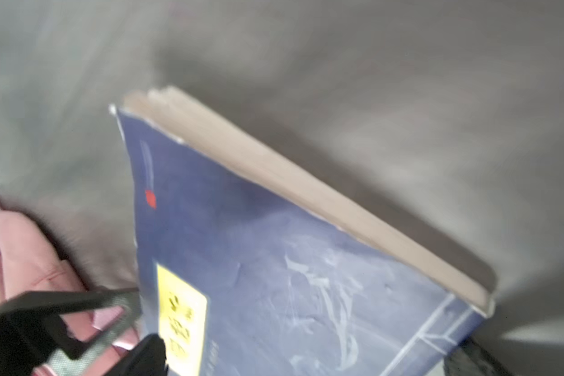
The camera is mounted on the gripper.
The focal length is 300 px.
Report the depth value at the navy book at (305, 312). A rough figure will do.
~0.10 meters
